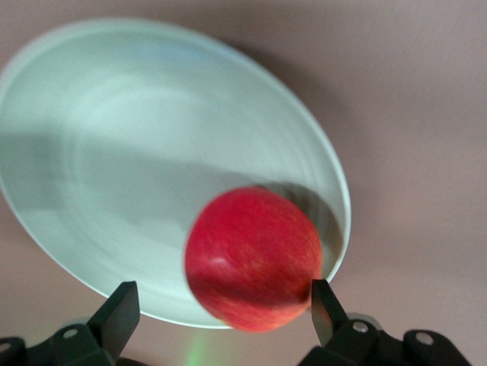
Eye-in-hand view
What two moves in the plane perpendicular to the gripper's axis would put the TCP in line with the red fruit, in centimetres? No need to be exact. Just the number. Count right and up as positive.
(1, 3)

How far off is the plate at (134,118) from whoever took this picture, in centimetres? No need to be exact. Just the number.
17

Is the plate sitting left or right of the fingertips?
left

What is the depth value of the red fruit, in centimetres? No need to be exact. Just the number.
13

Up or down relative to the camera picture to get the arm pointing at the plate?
up

